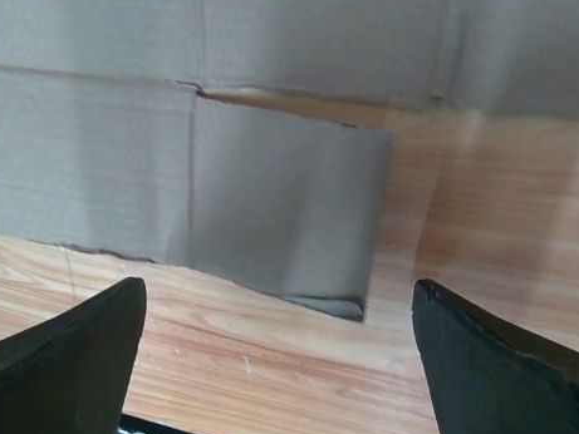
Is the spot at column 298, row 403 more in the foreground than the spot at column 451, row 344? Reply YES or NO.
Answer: NO
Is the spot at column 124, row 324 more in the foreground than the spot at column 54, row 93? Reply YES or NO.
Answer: YES
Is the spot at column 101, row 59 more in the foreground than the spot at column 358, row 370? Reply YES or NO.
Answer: YES
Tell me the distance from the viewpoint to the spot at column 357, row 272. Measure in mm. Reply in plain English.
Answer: From the lens, the spot at column 357, row 272 is about 158 mm away.
